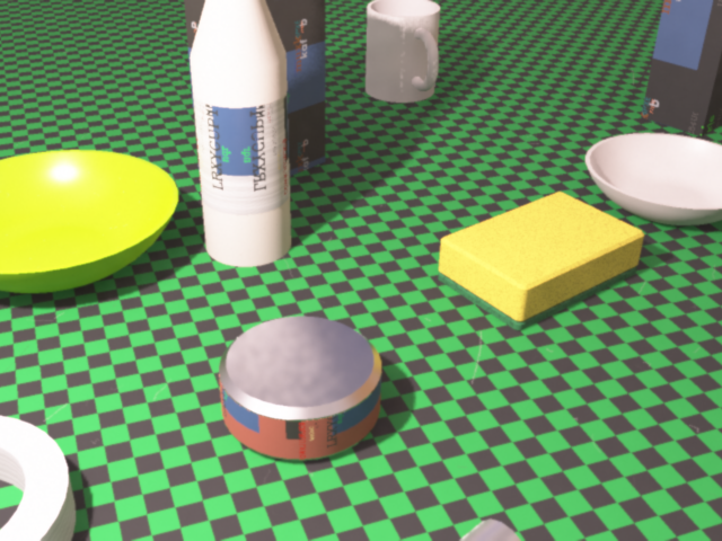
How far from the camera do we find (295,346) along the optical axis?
469 millimetres

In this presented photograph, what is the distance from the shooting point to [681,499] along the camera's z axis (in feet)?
1.41

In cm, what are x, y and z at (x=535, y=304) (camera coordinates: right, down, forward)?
(10.6, 2.1, 54.1)

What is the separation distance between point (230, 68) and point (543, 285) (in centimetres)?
22.9

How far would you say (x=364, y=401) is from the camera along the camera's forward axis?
1.449 ft

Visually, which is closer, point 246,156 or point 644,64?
point 246,156

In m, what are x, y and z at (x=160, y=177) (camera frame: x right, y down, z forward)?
(-0.143, -0.066, 0.627)

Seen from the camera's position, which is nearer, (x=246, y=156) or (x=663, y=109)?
(x=246, y=156)

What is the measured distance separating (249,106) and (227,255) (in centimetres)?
11.0

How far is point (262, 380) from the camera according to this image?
0.44 meters

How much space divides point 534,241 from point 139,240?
0.25 m

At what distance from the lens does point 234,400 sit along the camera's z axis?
1.438ft

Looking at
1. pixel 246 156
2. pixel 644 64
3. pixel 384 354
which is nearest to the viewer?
pixel 384 354

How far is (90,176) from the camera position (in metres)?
0.66

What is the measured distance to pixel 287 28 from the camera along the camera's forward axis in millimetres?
655

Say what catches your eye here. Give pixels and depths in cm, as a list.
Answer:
- can (300, 388): 44.0 cm
- bowl (676, 177): 71.6 cm

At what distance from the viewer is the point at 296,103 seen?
27.24 inches

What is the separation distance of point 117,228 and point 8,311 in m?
0.11
